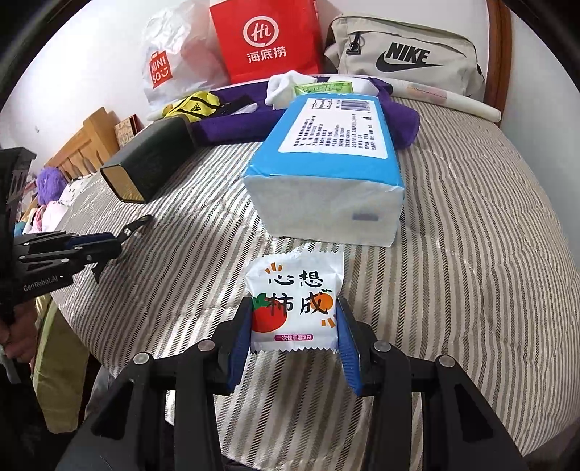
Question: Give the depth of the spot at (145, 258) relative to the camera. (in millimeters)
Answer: Roughly 173 mm.

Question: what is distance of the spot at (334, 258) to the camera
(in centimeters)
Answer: Roughly 13.7 cm from the viewpoint.

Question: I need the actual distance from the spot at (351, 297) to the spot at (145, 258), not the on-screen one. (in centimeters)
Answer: Approximately 17.9 cm.

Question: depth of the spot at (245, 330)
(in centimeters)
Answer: The depth is 9.6 cm.

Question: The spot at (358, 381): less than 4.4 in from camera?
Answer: yes

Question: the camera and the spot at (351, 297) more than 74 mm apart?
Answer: yes

